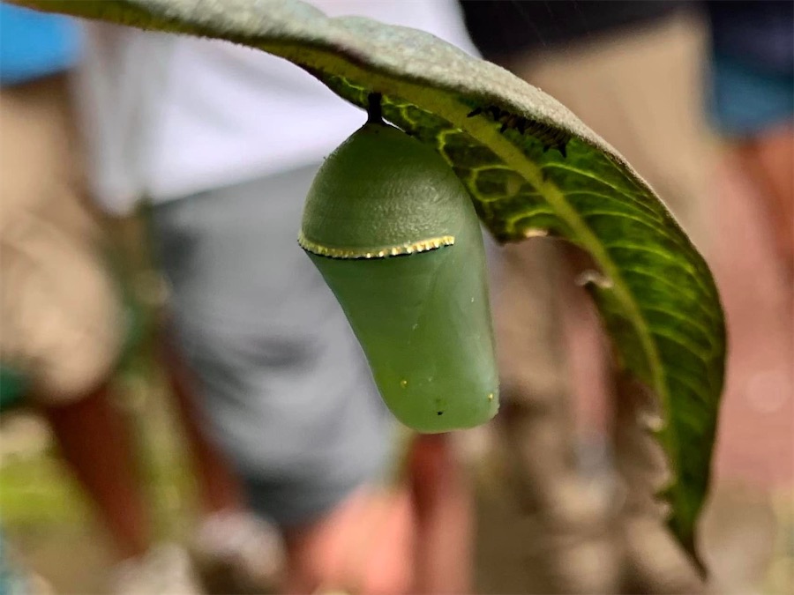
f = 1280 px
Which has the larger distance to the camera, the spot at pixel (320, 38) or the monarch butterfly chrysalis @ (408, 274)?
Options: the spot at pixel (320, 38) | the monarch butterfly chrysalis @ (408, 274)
the monarch butterfly chrysalis @ (408, 274)
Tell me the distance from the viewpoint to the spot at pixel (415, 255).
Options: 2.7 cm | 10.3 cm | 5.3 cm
10.3 cm
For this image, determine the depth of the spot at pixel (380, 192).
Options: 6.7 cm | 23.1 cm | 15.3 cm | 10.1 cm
10.1 cm
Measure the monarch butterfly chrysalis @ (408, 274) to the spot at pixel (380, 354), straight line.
0.8 cm.
